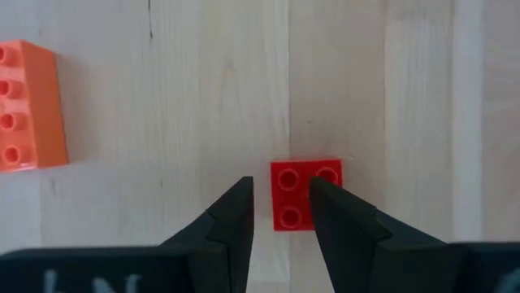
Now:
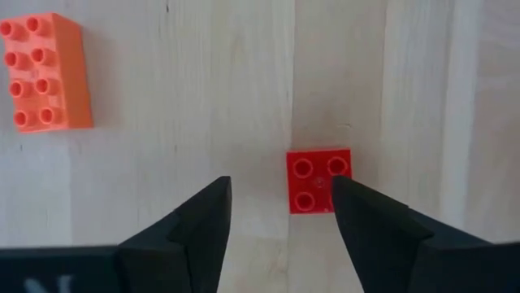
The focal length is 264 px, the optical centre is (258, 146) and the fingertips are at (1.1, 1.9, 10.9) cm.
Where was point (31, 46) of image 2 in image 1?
out of view
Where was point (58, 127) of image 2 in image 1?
[26, 167]
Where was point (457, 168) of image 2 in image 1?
[468, 184]
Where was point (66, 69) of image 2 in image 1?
[36, 102]
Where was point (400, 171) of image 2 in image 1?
[405, 187]
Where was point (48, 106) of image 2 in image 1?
[13, 144]
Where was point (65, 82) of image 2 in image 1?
[35, 116]
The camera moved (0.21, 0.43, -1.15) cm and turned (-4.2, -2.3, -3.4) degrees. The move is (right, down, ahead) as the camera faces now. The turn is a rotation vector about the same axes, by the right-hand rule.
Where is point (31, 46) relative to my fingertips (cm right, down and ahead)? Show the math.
Match in image 1: out of view, so can't triangulate
Estimated depth ≈ 14.5 cm
Right of the camera = (x - centre x) × depth / focal length = (31 - 258) × 14.5 / 264 = -12.5 cm
Down from the camera = (y - centre y) × depth / focal length = (46 - 146) × 14.5 / 264 = -5.5 cm
From the fingertips = (right, down, depth) - fingertips = (-12.5, -5.5, 14.5) - (1.1, 1.9, 10.9) = (-13.6, -7.4, 3.6) cm
Between the fingers? no
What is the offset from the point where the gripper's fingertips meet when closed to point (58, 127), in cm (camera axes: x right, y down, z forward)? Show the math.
Match in image 1: (26, 167)
Lens distortion: small
Without the rotation = (26, 167) rotated by (4.2, 2.3, 3.4) degrees = (44, 134)
Shift in x = 44 - 58 = -14 px
Pixels from centre = 44 - 258 = -214 px
Depth = (focal length × move right - pixels from centre × move ahead) / shift = (264 × 0.21 - (-214) × (-1.15)) / (-14) = (55.44 - 246.1) / (-14) = -190.66 / (-14) = 13.6 cm
Right of the camera = (x - centre x) × depth / focal length = (58 - 258) × 13.6 / 264 = -10.3 cm
Down from the camera = (y - centre y) × depth / focal length = (127 - 146) × 13.6 / 264 = -1.0 cm
From the fingertips = (right, down, depth) - fingertips = (-10.3, -1.0, 13.6) - (1.1, 1.9, 10.9) = (-11.4, -2.9, 2.7) cm
Between the fingers? no
